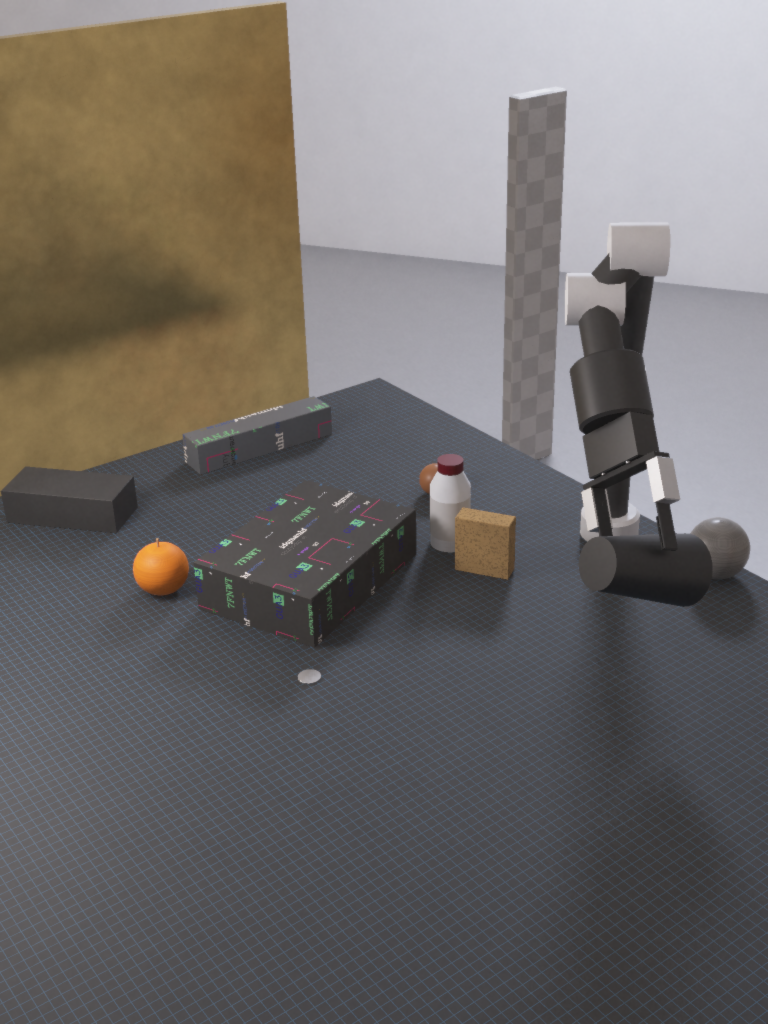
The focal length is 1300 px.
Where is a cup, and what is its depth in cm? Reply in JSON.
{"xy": [648, 568], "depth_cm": 119.1}
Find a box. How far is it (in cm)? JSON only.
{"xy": [256, 434], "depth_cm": 174.0}
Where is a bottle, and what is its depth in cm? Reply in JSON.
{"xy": [447, 500], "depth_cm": 149.3}
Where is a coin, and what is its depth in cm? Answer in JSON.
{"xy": [309, 676], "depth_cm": 131.7}
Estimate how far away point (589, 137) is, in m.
4.507
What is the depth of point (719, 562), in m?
1.420
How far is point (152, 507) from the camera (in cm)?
164.1
